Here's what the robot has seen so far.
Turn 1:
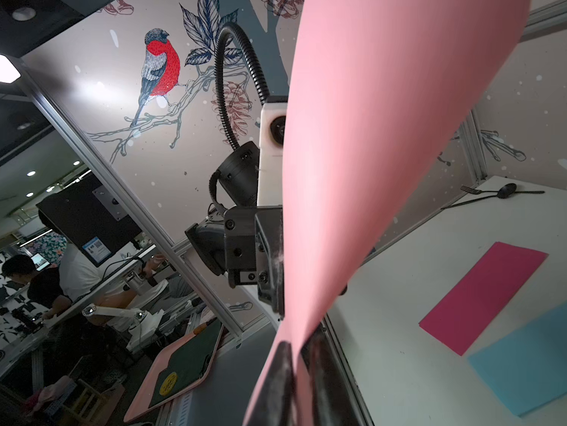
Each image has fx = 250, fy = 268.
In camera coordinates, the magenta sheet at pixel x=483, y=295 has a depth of 54.4 centimetres.
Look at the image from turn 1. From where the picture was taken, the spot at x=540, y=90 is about 59.5 centimetres away.
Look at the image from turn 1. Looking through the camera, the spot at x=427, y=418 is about 44.4 centimetres away.
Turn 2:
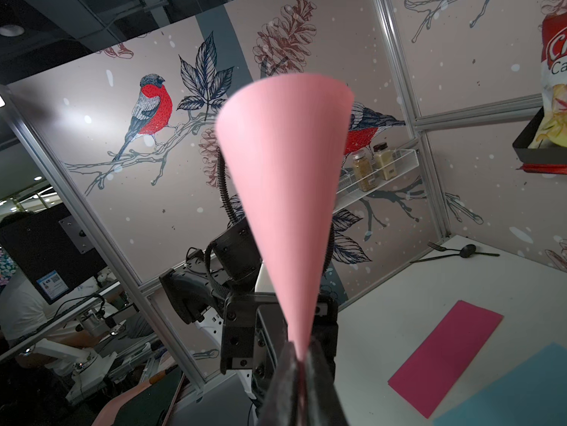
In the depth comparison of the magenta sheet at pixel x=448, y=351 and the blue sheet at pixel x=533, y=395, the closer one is the blue sheet.
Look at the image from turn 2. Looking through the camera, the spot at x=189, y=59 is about 71.2 centimetres away.
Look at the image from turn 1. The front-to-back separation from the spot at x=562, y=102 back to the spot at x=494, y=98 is 14.7 centimetres.
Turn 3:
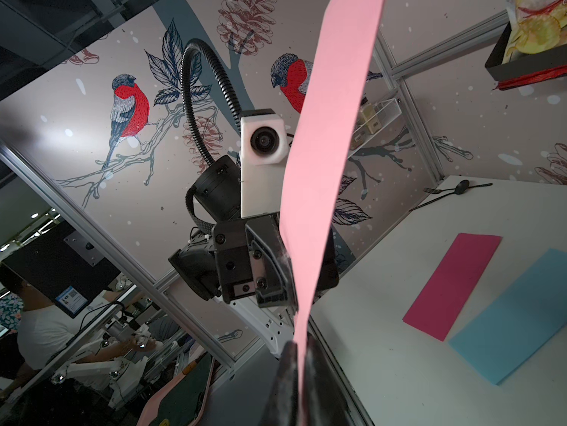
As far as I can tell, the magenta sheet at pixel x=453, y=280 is 60.9 centimetres from the camera.
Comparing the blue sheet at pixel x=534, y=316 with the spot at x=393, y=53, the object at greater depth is the spot at x=393, y=53.
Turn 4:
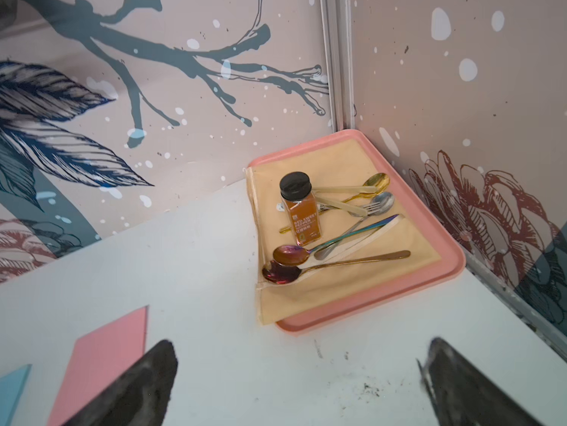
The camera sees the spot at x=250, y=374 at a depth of 30.6 centimetres.
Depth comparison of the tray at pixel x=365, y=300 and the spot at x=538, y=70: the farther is the tray at pixel x=365, y=300.
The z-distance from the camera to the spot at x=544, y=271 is 28.7 centimetres.
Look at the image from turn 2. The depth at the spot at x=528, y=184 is 63.5 centimetres.
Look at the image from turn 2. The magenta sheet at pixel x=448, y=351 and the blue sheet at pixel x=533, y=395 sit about 15.2 centimetres from each other.
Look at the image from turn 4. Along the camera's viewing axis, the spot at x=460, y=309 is 29.6 centimetres out.
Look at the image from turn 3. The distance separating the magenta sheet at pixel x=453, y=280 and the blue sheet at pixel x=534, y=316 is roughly 16.7 centimetres.
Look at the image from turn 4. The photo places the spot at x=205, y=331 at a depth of 35.5 centimetres.
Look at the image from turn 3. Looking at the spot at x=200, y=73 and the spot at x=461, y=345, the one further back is the spot at x=200, y=73.
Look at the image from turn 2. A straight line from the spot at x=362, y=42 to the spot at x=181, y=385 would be 122.7 centimetres long.
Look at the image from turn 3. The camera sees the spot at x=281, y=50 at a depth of 78.3 centimetres.
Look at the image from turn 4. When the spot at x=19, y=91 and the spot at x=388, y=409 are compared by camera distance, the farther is the spot at x=19, y=91.
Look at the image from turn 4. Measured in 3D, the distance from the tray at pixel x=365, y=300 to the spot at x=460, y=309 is 11.0 centimetres.
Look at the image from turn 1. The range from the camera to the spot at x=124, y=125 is 71.5 centimetres.
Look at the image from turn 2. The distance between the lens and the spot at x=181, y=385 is 91.1 centimetres.
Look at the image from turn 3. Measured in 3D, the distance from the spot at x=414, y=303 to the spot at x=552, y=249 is 30.4 centimetres.
